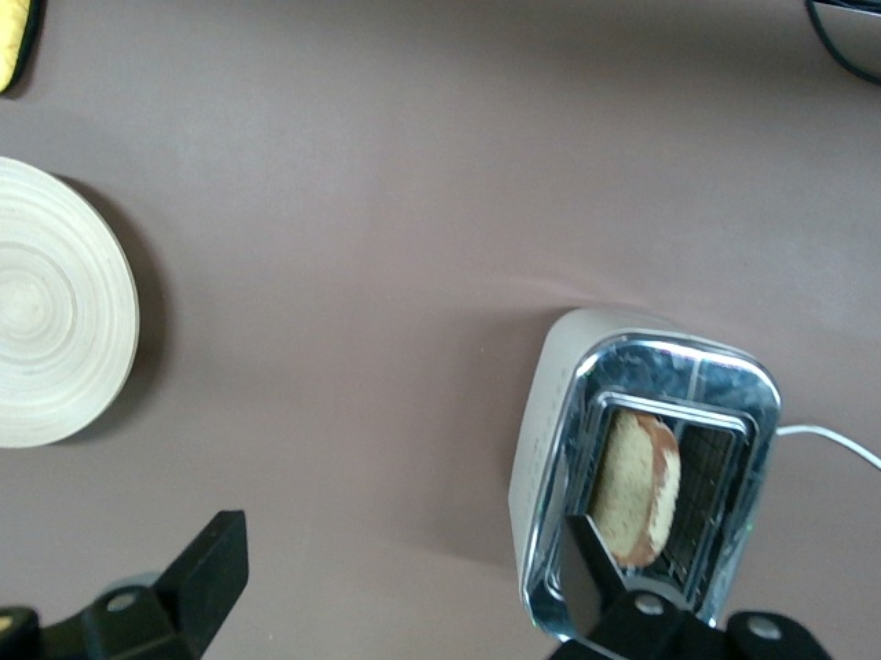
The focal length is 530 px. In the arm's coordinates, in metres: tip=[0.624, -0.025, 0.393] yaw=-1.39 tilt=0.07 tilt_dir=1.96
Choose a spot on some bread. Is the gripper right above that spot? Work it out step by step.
Bread: pixel (631, 509)
Spot straight below the gripper: (455, 340)
Error right in the picture ≈ 0.126 m
Error up in the picture ≈ -0.086 m
Picture right, in the arm's axes = (cos(yaw), sin(yaw)) = (cos(-1.39), sin(-1.39)) = (0.180, -0.984)
Picture up, in the arm's axes = (-sin(yaw), cos(yaw)) = (0.984, 0.180)
Move = error right · picture right + error up · picture up = 0.126 · (0.180, -0.984) + (-0.086) · (0.984, 0.180) = (-0.062, -0.139) m
Target = tip + move = (0.624, -0.025) + (-0.062, -0.139) = (0.562, -0.164) m
Distance to move = √((-0.062)² + (-0.139)²) = 0.152 m
Lined up (within 0.02 m)? 0.152 ≥ 0.02, so no
